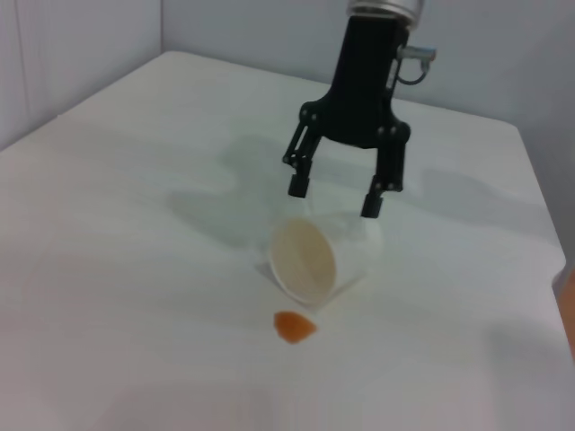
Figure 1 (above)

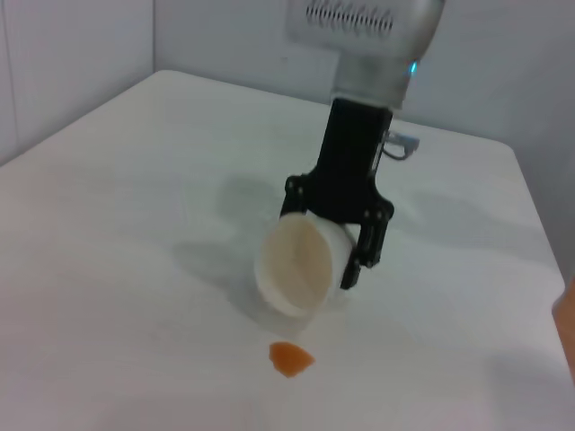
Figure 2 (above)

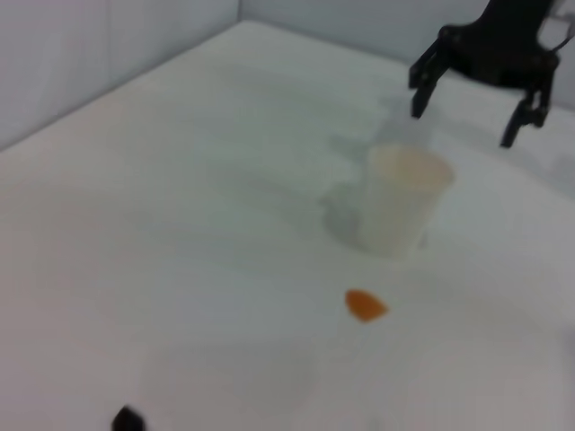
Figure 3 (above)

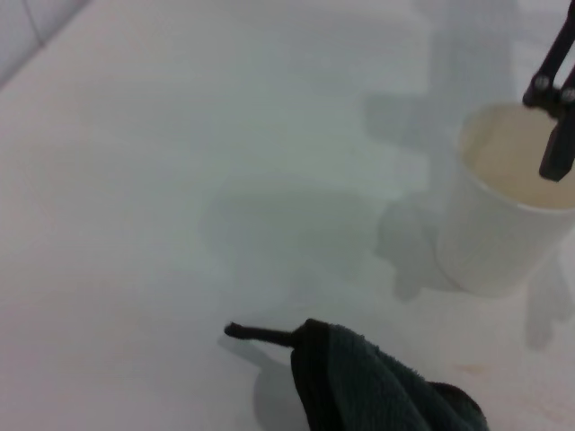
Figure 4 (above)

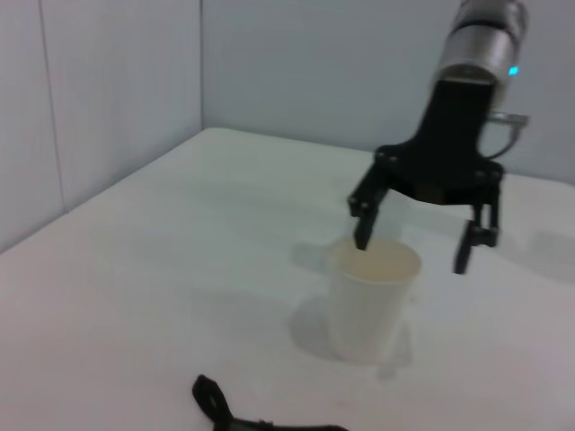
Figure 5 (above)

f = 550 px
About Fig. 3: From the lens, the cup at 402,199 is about 419mm away.
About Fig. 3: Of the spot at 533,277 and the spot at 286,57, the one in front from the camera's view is the spot at 533,277.
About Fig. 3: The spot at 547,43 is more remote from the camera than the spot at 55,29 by 298mm.
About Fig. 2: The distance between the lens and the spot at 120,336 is 399mm.
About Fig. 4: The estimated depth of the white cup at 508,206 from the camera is 227mm.
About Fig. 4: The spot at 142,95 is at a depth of 378mm.
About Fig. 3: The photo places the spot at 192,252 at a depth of 426mm.
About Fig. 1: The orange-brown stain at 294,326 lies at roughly 420mm from the camera.
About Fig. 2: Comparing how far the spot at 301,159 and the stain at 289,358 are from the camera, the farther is the spot at 301,159.
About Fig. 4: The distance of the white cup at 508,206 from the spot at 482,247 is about 36mm.
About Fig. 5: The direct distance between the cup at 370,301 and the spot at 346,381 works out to 66mm.
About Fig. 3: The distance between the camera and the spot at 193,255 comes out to 423mm.
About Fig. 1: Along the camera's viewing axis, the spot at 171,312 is 413mm out.
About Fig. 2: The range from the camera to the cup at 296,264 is 435mm.
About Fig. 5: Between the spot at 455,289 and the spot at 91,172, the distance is 428mm.
